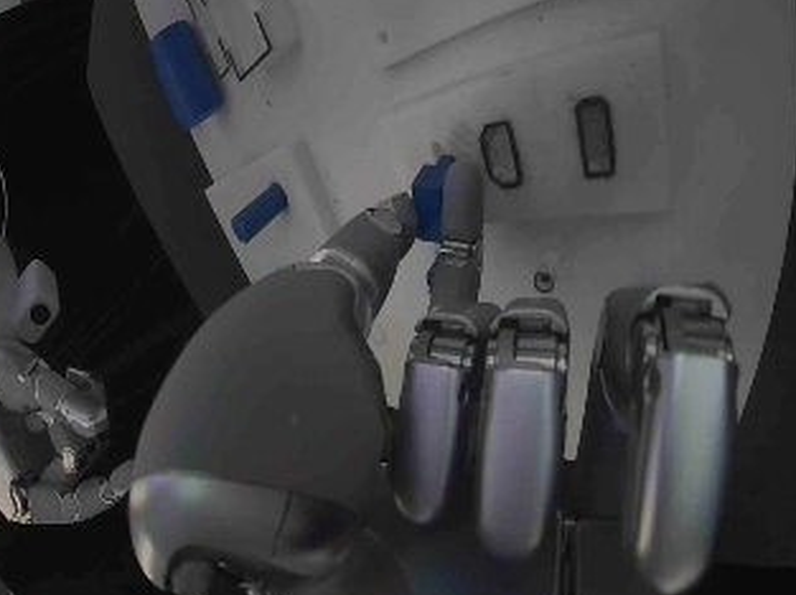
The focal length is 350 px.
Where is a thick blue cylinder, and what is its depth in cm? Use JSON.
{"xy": [181, 64], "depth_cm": 20.4}
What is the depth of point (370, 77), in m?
0.157
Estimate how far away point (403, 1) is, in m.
0.119
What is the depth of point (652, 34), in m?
0.077
